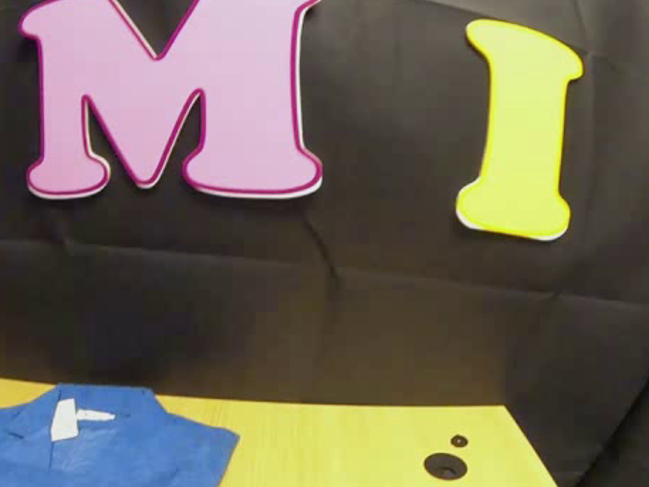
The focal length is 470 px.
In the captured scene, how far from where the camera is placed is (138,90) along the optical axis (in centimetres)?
45.3

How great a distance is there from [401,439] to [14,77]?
71.5cm

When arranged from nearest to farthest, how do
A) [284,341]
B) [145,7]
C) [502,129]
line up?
[145,7]
[502,129]
[284,341]

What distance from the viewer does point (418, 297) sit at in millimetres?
564

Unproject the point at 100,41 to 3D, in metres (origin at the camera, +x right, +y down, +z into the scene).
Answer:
(-0.233, -0.279, 0.428)

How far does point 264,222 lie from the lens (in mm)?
518

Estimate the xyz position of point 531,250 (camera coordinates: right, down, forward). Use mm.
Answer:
(272, -3, 554)

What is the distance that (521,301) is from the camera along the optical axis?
57.5cm

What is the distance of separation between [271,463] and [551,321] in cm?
44.2

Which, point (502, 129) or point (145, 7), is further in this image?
point (502, 129)

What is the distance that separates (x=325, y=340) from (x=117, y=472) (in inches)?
12.53

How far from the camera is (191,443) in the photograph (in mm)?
465

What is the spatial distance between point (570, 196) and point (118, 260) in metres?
0.587

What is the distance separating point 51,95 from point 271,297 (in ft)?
1.285

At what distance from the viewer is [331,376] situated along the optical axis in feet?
1.952

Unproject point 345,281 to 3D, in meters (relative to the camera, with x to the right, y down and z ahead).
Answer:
(0.026, 0.052, 0.550)

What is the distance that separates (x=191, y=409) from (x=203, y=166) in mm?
365

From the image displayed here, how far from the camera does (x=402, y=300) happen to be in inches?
22.19

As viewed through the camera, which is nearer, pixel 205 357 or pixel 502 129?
pixel 502 129

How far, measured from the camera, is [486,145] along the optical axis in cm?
51.0

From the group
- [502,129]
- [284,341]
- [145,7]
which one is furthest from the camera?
[284,341]

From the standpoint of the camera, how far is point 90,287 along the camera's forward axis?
1.729 ft

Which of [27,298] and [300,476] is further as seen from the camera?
[27,298]
